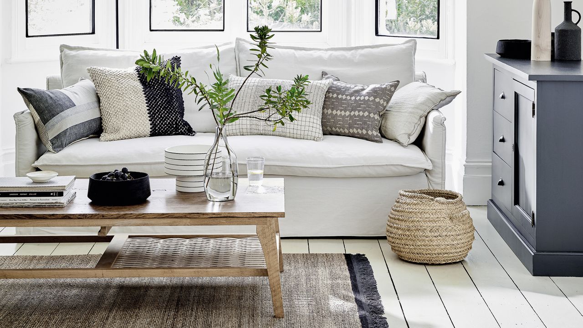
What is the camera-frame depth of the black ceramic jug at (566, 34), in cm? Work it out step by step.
Edge pixels: (568, 1), (568, 60)
Real size parallel to the image plane ≈ 29.4 cm
Size in the image = 60 - 1 = 59 px
Focal length ≈ 630 px
Depth = focal length * real size / size in the image = 630 * 29.4 / 59 = 313.9 cm
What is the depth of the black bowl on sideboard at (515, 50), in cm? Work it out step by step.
Edge pixels: (495, 48), (531, 49)
Real size parallel to the image plane ≈ 18.6 cm
Size in the image = sqrt((531 - 495)^2 + (49 - 48)^2) = 36 px
Depth = focal length * real size / size in the image = 630 * 18.6 / 36 = 325.5 cm
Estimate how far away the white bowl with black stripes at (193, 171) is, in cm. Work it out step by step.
Edge pixels: (164, 168), (221, 168)
Real size parallel to the image plane ≈ 22.0 cm
Size in the image = 221 - 164 = 57 px
Depth = focal length * real size / size in the image = 630 * 22.0 / 57 = 243.2 cm
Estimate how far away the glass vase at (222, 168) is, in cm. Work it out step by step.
Edge pixels: (221, 126), (221, 201)
Real size parallel to the image plane ≈ 27.4 cm
Size in the image = 201 - 126 = 75 px
Depth = focal length * real size / size in the image = 630 * 27.4 / 75 = 230.2 cm
